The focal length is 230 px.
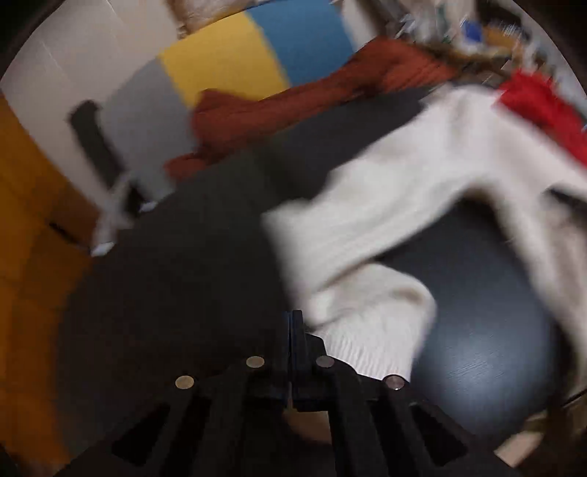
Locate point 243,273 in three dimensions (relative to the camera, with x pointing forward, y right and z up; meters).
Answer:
(0.198, -0.042, -0.018)

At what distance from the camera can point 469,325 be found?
0.139 m

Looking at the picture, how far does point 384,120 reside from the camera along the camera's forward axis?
29.6cm

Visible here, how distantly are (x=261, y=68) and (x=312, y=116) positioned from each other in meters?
0.529

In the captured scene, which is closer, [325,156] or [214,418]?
[214,418]

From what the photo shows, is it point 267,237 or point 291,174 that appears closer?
point 267,237

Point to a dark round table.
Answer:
[477,330]

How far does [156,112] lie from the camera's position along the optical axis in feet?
2.130

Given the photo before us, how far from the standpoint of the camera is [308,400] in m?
0.064

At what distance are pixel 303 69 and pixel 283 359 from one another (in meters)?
0.898

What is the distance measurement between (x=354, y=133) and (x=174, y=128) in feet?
2.592

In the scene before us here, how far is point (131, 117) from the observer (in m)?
0.631

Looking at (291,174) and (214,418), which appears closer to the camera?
(214,418)

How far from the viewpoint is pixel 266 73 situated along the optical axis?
620mm

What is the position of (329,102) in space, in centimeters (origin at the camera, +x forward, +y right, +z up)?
(44.3, 9.4, 36.2)

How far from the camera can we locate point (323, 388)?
0.224 feet

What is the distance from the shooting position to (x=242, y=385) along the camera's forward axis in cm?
6.4

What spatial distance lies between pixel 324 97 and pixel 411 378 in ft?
1.853
